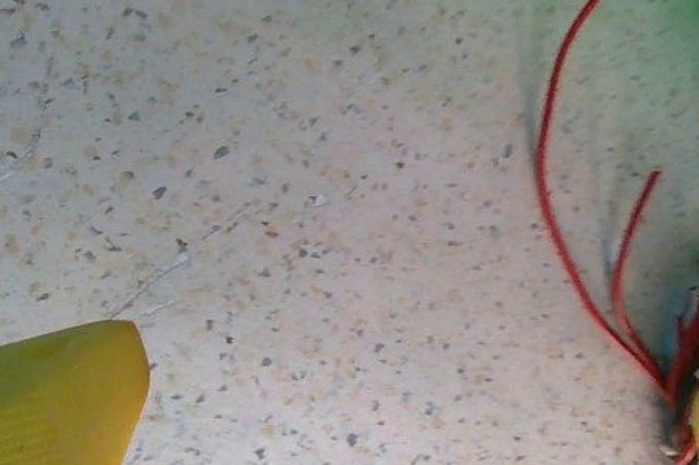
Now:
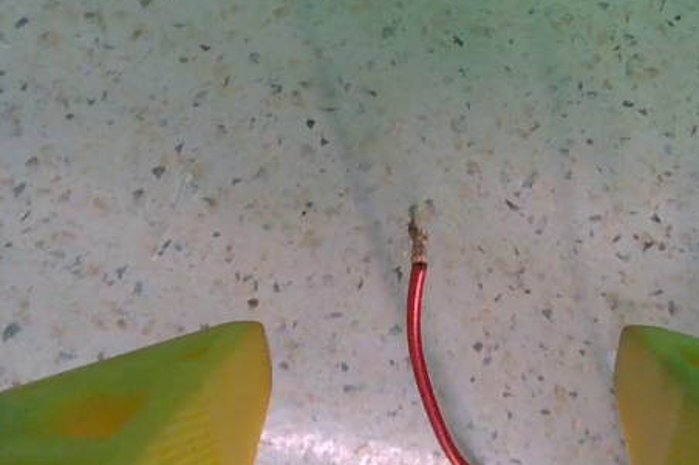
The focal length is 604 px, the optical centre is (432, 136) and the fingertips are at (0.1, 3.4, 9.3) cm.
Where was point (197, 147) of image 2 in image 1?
[387, 39]
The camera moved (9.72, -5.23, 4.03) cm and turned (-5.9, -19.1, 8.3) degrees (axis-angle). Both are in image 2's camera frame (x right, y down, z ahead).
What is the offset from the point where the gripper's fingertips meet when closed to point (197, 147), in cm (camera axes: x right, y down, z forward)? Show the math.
In image 1: (387, 39)
Lens distortion: small
With the camera's turn undone = (387, 39) rotated by (5.9, 19.1, -8.3) degrees = (573, -37)
Parallax in x = 573 - 197 = 376 px
Pixels from centre = 573 - 432 = 141 px
Depth = (focal length * move right - pixels from centre * move ahead) / parallax = (604 * 9.72 - 141 * 4.03) / 376 = (5870.88 - 568.23) / 376 = 5302.65 / 376 = 14.1 cm
Right of the camera = (x - centre x) * depth / focal length = (197 - 432) * 14.1 / 604 = -5.5 cm
Down from the camera = (y - centre y) * depth / focal length = (147 - 136) * 14.1 / 604 = 0.3 cm
From the fingertips = (right, down, depth) - fingertips = (-5.5, 0.3, 14.1) - (0.1, 3.4, 9.3) = (-5.6, -3.1, 4.8) cm
Would closing now pinch that exact spot? no
